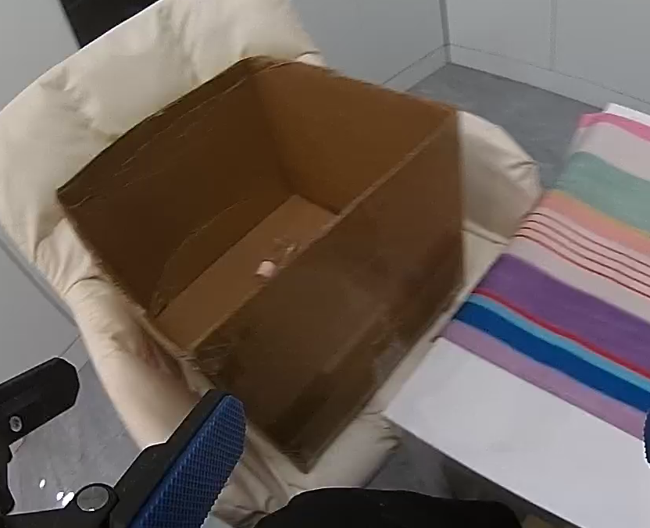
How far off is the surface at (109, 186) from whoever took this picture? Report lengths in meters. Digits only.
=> 0.485
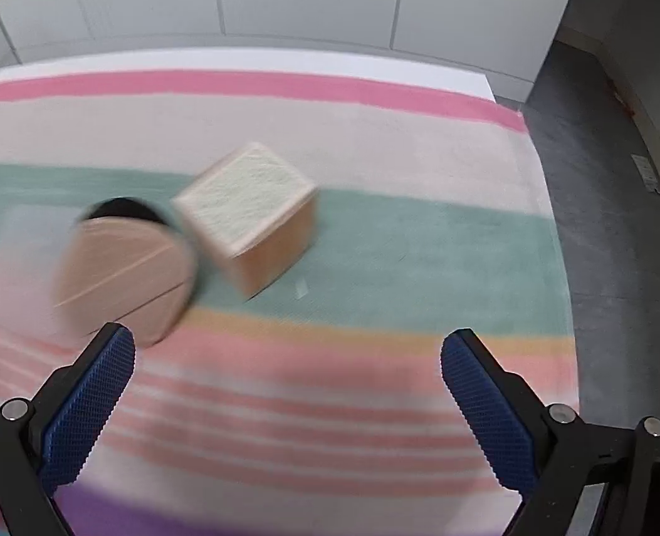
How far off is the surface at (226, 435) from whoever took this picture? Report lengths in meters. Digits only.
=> 0.167
